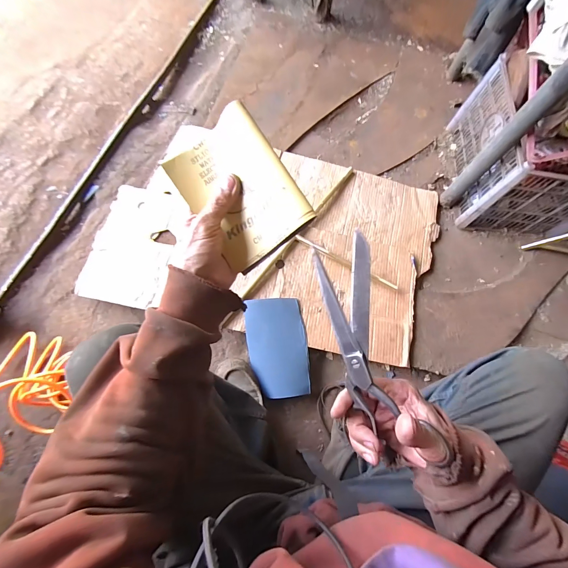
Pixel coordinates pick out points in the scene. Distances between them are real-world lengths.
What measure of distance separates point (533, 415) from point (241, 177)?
0.464 m

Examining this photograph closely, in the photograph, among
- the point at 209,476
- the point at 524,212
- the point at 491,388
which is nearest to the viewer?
the point at 209,476

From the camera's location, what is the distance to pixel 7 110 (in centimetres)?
93.3

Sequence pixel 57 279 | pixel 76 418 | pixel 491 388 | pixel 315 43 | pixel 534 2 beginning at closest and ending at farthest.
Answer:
pixel 76 418 → pixel 491 388 → pixel 534 2 → pixel 57 279 → pixel 315 43

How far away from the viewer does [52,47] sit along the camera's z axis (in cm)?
106.5

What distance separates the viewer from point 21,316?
689 millimetres

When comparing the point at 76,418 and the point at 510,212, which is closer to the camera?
the point at 76,418

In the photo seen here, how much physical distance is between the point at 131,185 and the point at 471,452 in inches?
35.32

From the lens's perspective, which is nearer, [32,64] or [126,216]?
[126,216]

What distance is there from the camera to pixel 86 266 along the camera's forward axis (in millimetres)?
730

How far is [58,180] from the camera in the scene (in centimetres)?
84.8

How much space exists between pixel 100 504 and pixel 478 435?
351mm

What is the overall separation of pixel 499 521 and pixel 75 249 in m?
0.923

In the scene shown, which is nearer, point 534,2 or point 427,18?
point 534,2

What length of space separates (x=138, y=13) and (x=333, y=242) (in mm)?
1116

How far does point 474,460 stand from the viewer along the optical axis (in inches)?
10.82

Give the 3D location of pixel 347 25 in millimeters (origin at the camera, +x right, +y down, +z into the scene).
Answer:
(227, -924, 1070)

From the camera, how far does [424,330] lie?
29.39 inches

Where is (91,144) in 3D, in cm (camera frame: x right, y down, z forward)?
(-57.7, -41.8, 90.1)

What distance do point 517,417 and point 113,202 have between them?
935 millimetres

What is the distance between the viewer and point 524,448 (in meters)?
0.386

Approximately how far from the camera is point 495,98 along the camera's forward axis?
0.758 m

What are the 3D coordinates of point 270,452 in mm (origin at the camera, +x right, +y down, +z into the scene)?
(-25, 306, 544)
